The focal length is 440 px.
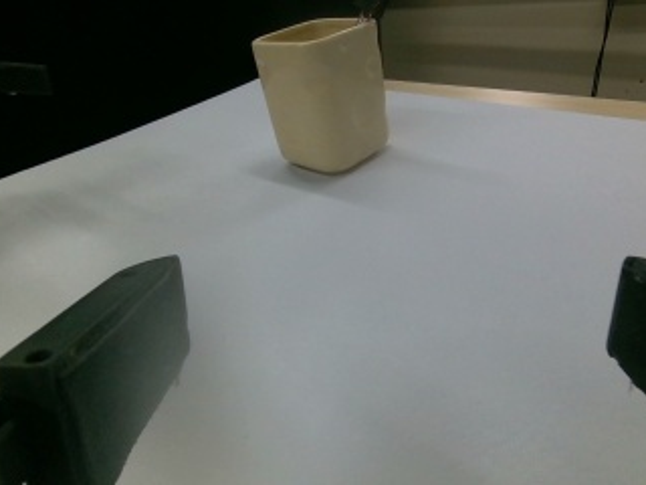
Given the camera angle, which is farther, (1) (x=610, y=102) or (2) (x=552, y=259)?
(1) (x=610, y=102)

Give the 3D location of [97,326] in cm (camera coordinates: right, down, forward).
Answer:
(-3.4, 1.3, 6.9)

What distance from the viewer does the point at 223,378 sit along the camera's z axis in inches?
8.63

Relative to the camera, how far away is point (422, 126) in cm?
42.7

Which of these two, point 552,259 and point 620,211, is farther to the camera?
point 620,211

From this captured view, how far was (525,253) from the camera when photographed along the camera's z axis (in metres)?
0.247

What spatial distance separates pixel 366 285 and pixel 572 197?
156mm

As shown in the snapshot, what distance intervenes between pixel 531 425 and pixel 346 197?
0.217 metres

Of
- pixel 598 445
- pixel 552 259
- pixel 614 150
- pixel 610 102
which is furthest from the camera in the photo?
pixel 610 102

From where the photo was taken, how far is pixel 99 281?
1.021 feet

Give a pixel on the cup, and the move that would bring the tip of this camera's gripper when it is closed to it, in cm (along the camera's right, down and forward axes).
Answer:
[326,93], offset (-1.5, -12.1, 22.0)

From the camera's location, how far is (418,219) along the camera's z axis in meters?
0.298

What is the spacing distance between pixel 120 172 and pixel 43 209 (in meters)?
0.079

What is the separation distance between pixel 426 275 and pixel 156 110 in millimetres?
741

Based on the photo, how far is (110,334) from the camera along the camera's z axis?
0.227 ft

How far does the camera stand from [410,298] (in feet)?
0.779

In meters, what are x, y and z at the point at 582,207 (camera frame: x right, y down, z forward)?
(0.168, -0.023, 0.271)

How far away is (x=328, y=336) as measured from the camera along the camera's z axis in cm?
22.7
